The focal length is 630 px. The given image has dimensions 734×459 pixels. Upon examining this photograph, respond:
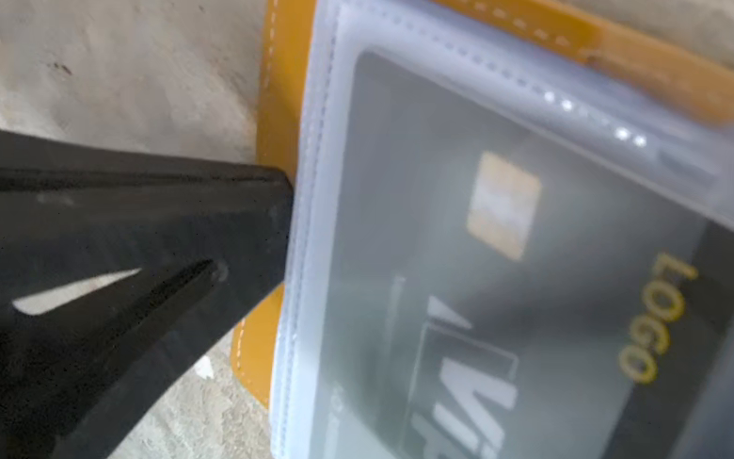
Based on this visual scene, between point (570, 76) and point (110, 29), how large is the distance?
0.412 ft

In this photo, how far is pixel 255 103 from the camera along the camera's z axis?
130 millimetres

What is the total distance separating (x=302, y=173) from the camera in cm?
11.2

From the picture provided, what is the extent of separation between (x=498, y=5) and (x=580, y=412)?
0.052 metres

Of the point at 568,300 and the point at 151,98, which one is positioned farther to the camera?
the point at 151,98

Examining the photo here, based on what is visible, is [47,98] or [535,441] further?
[47,98]

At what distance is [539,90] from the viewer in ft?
0.251

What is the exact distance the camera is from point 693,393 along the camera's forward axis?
0.075 metres

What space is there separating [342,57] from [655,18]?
46 millimetres

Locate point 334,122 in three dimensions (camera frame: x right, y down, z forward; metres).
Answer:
(-0.005, -0.016, 0.101)

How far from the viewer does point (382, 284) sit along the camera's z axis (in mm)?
104

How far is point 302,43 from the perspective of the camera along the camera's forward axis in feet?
0.364

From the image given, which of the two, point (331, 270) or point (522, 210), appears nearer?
point (522, 210)

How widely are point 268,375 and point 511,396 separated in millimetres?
75

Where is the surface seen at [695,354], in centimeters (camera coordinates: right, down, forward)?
(3.9, 1.3, 7.4)

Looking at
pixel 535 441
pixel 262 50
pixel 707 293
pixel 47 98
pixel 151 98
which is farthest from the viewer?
pixel 47 98

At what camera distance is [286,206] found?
11.5 cm

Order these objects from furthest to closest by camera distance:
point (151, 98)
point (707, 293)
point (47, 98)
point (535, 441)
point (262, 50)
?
1. point (47, 98)
2. point (151, 98)
3. point (262, 50)
4. point (535, 441)
5. point (707, 293)

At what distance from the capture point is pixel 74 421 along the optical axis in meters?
0.117

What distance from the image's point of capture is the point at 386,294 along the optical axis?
0.343 feet

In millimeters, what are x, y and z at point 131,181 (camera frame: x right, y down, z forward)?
(-37, -8, 105)

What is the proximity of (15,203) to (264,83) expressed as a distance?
46 mm

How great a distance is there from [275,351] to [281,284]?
1.9cm
